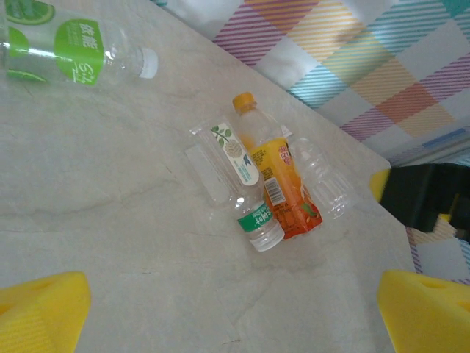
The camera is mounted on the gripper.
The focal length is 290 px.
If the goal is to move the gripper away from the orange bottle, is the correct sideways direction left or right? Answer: Left
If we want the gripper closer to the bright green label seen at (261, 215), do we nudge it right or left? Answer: Right
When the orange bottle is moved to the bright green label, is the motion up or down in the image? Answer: Down
